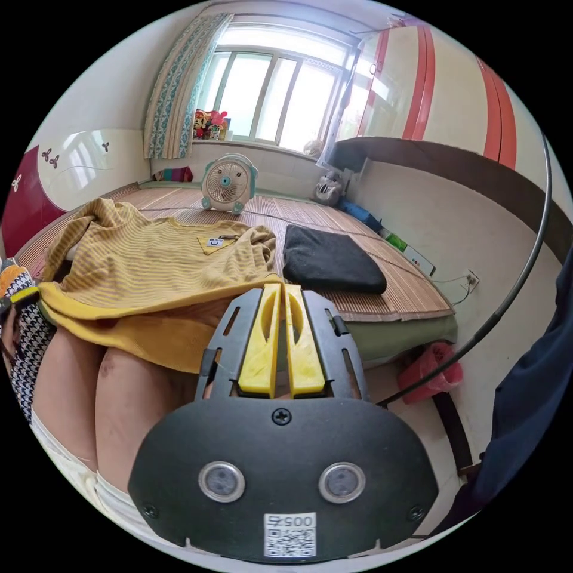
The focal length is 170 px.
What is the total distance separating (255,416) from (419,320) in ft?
2.410

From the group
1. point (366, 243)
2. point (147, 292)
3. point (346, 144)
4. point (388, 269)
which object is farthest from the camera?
point (346, 144)

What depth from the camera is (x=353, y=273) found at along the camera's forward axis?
0.542 m

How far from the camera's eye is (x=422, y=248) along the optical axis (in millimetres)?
1087

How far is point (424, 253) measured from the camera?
3.504 feet

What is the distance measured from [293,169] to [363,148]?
2.799 ft

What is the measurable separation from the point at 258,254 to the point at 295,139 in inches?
88.78

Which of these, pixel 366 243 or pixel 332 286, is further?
pixel 366 243

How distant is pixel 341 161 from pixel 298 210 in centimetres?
102.2

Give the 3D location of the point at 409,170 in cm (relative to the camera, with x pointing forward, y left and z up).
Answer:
(107.3, -113.1, 112.0)

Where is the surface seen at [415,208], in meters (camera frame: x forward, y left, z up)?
(1.105, -1.107, 0.718)

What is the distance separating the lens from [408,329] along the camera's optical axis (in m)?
0.516

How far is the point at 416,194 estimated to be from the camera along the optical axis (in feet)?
3.479

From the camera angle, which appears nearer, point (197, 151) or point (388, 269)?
point (388, 269)

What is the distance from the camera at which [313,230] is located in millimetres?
732

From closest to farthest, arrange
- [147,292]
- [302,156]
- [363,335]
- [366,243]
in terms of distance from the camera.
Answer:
[147,292], [363,335], [366,243], [302,156]

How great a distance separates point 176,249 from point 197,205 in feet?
1.932

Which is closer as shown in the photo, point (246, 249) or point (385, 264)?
point (246, 249)

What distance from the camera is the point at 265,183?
5.875ft

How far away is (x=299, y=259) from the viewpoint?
513mm

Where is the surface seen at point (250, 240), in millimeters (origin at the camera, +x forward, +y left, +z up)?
(545, 127, 169)

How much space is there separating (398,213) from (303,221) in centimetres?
101.8

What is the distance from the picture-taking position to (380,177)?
1422 millimetres
